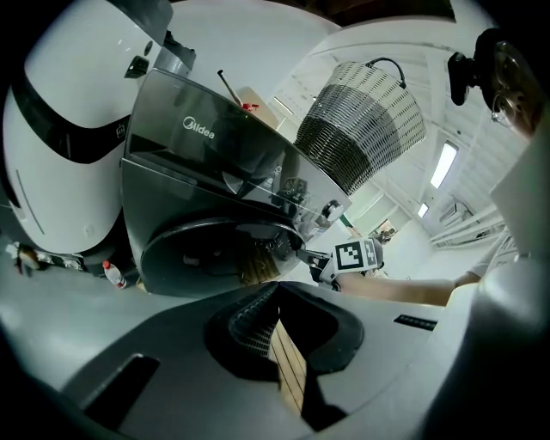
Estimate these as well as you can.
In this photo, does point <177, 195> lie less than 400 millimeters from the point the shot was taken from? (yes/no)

Yes.

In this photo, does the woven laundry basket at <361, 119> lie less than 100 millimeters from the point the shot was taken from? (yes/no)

No.

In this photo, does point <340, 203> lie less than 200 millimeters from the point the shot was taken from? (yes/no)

No.

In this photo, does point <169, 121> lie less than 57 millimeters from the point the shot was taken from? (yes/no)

No.

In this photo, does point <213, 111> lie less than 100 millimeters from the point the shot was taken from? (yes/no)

No.

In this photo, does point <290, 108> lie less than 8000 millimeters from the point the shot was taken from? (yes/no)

Yes.

